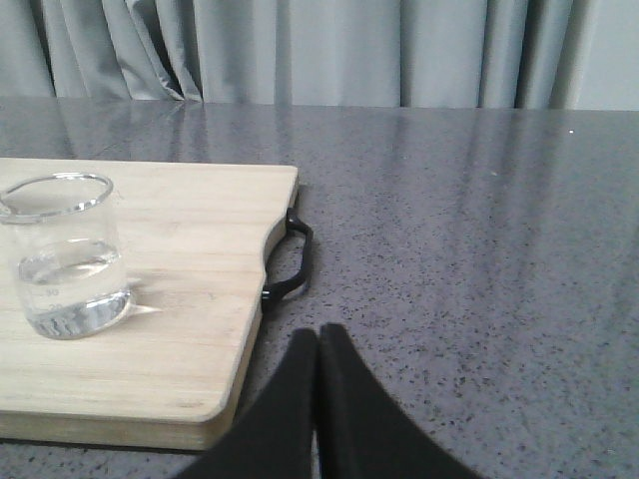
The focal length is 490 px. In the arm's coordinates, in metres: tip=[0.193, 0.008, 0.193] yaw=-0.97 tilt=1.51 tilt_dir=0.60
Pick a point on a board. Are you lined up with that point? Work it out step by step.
Board: at (205, 299)
Going straight down, the gripper lands: below the picture
Gap right in the picture: about -0.060 m
Gap up in the picture: about 0.114 m
Picture right, in the arm's axes = (cos(yaw), sin(yaw)) = (cos(-0.97), sin(-0.97)) = (0.565, -0.825)
Picture up, in the arm's axes = (-sin(yaw), cos(yaw)) = (0.825, 0.565)
Move = gap right * picture right + gap up * picture up = -0.060 * (0.565, -0.825) + 0.114 * (0.825, 0.565) = (0.060, 0.114) m
Goal = tip + move = (0.193, 0.008) + (0.060, 0.114) = (0.253, 0.122) m
Length of the move = sqrt(0.060^2 + 0.114^2) = 0.129 m
Lined up (within 0.02 m)? 0.129 >= 0.02, so no
